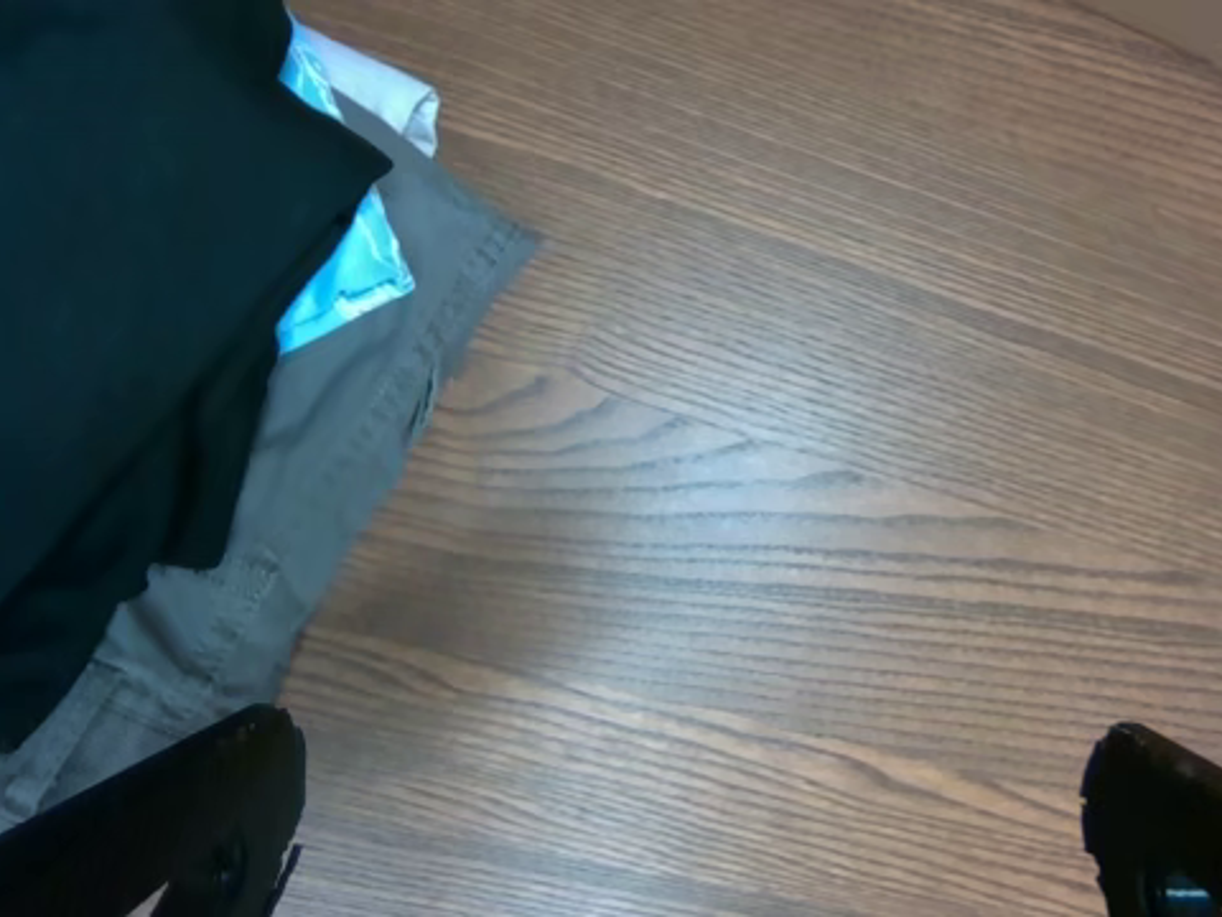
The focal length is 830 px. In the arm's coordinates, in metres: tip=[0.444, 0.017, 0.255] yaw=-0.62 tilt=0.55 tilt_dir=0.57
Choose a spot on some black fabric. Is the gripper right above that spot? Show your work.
Black fabric: at (123, 189)
Where the gripper would land: (562, 567)
Offset right in the image ≈ -0.120 m
Offset up in the image ≈ 0.107 m
Image right, in the arm's axes = (cos(yaw), sin(yaw)) = (cos(-0.62), sin(-0.62)) = (0.814, -0.581)
Image up, in the arm's axes = (-sin(yaw), cos(yaw)) = (0.581, 0.814)
Move = offset right * image right + offset up * image up = -0.120 * (0.814, -0.581) + 0.107 * (0.581, 0.814) = (-0.036, 0.157) m
New position = tip + move = (0.444, 0.017) + (-0.036, 0.157) = (0.408, 0.174) m
Length of the move = sqrt((-0.036)^2 + 0.157^2) = 0.161 m
Lined up (within 0.02 m)? 0.161 >= 0.02, so no
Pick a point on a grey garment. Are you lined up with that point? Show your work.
Grey garment: at (192, 661)
Where the gripper would land: (562, 567)
Offset right in the image ≈ -0.119 m
Offset up in the image ≈ -0.024 m
Image right, in the arm's axes = (cos(yaw), sin(yaw)) = (cos(-0.62), sin(-0.62)) = (0.814, -0.581)
Image up, in the arm's axes = (-sin(yaw), cos(yaw)) = (0.581, 0.814)
Move = offset right * image right + offset up * image up = -0.119 * (0.814, -0.581) + (-0.024) * (0.581, 0.814) = (-0.111, 0.050) m
New position = tip + move = (0.444, 0.017) + (-0.111, 0.050) = (0.333, 0.067) m
Length of the move = sqrt((-0.111)^2 + 0.050^2) = 0.122 m
Lined up (within 0.02 m)? 0.122 >= 0.02, so no
